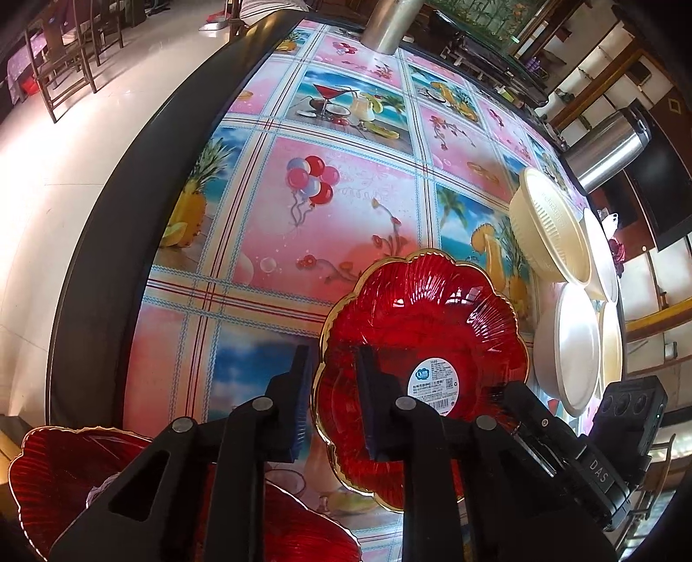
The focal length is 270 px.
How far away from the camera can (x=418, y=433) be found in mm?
64

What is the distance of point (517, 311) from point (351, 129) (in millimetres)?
228

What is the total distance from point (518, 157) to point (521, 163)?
0.013m

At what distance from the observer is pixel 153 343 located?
123mm

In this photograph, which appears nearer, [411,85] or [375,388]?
[375,388]

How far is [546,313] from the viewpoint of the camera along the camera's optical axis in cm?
18.8

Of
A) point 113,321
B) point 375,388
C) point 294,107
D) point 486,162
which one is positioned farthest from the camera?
point 486,162

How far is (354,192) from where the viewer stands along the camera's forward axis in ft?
0.625

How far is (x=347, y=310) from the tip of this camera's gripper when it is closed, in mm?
23

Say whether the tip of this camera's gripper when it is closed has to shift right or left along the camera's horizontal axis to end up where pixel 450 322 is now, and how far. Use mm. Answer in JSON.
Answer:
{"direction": "right", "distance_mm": 80}

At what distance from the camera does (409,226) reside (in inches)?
7.68

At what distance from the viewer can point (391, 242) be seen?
0.608 feet

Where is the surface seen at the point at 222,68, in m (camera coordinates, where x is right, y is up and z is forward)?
(-0.121, 0.237, 0.204)

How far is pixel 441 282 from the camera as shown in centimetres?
16.1

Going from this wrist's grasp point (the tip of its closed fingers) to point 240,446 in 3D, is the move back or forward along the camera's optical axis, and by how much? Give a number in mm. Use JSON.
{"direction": "back", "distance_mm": 73}

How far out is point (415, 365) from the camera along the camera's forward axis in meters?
0.157

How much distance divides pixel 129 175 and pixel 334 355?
193 millimetres

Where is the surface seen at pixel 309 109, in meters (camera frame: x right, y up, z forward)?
(-0.022, 0.161, 0.209)

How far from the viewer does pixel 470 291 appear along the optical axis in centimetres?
16.4

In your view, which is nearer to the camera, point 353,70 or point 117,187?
point 117,187

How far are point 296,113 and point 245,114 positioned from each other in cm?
4.5

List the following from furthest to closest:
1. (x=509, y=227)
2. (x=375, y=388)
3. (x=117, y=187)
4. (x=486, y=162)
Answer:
(x=486, y=162)
(x=509, y=227)
(x=117, y=187)
(x=375, y=388)

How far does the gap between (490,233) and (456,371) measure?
14.2 centimetres

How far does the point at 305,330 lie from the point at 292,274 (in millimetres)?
34

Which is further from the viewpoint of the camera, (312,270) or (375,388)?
(312,270)

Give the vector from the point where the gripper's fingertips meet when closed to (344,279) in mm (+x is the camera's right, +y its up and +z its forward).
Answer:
(7, 37, 36)

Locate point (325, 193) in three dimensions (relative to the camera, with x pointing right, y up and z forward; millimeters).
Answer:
(-5, 64, 183)
